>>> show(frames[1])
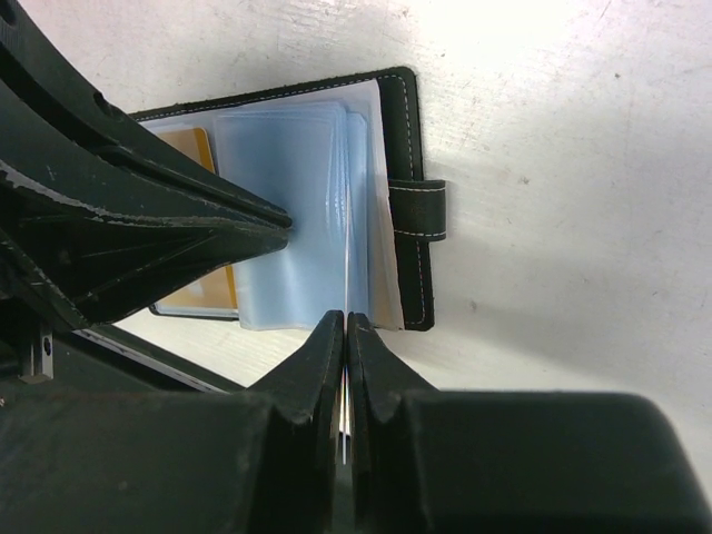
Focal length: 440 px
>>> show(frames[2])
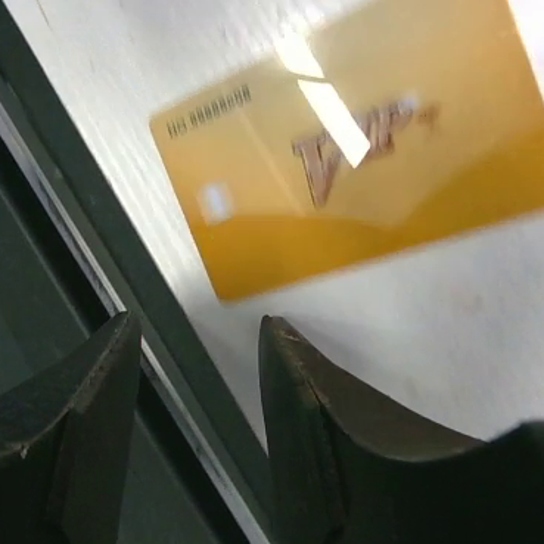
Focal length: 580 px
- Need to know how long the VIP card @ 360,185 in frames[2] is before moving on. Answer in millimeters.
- 85 millimetres.
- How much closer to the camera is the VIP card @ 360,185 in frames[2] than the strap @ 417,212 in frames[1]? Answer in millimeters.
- 25 millimetres.
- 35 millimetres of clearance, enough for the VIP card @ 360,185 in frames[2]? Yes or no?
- No.
